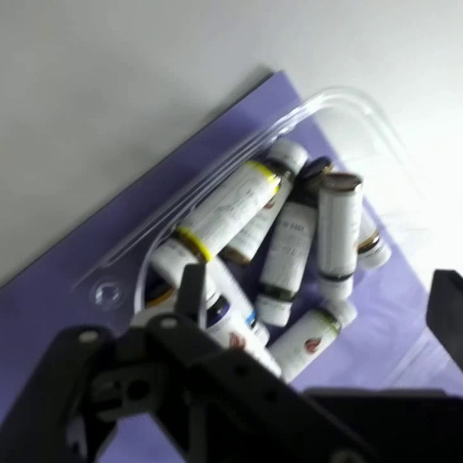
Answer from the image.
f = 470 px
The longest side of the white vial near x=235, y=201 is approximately 56 mm.
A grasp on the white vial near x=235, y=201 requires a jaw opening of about 23 mm.
